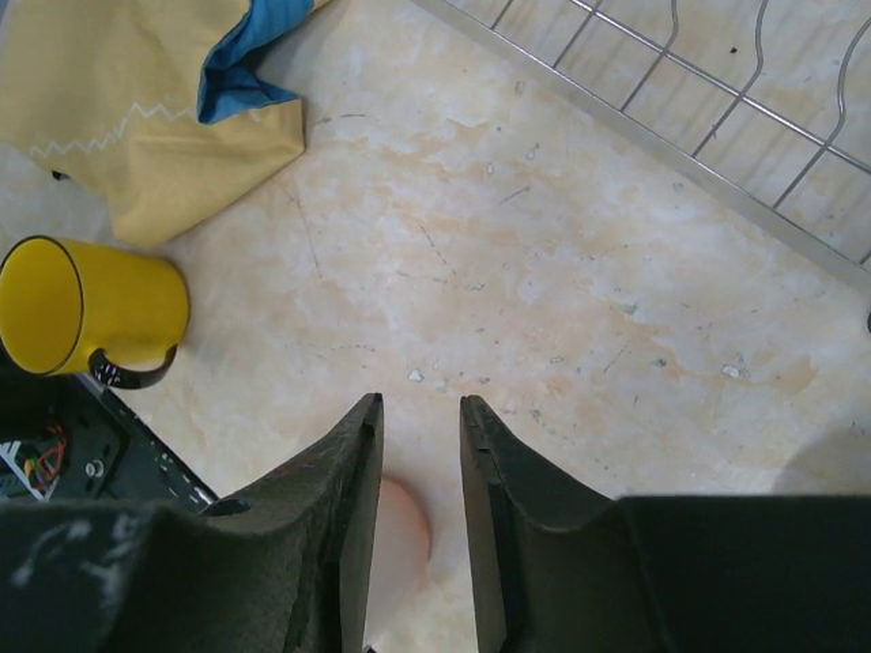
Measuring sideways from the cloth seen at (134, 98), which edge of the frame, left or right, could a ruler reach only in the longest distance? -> right
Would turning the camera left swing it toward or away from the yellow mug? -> toward
